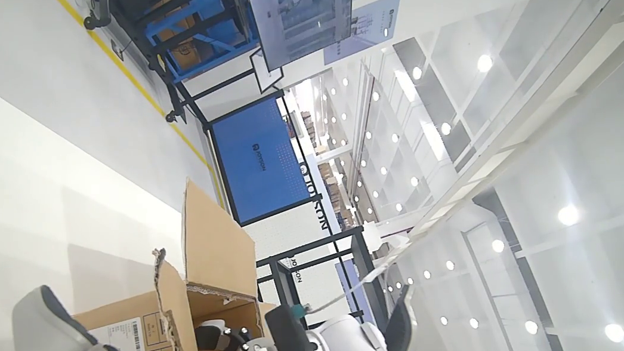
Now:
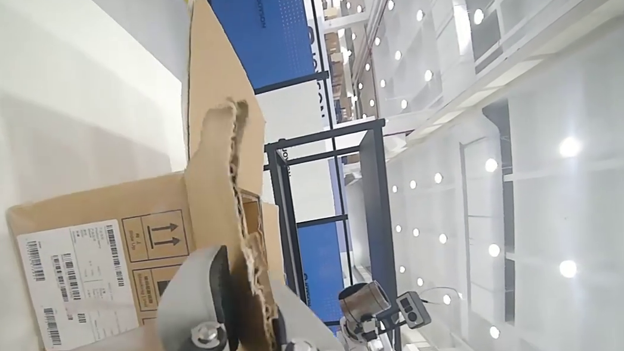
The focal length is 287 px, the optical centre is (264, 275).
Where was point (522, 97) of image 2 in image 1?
[507, 183]
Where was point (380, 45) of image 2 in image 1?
[366, 165]
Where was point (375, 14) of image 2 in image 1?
[357, 144]
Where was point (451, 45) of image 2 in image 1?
[428, 155]
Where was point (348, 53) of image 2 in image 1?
[340, 176]
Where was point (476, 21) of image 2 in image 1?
[445, 132]
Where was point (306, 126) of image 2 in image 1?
[308, 237]
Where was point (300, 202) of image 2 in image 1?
[317, 303]
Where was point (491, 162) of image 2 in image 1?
[497, 243]
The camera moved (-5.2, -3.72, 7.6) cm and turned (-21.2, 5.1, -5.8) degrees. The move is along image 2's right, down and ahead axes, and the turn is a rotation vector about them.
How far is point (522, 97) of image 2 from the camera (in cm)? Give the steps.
In image 1: (507, 183)
Lens distortion: too large to triangulate
Estimated depth: about 352.4 cm
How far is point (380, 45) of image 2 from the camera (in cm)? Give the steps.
In image 1: (366, 165)
Lens distortion: too large to triangulate
Estimated depth: about 455.0 cm
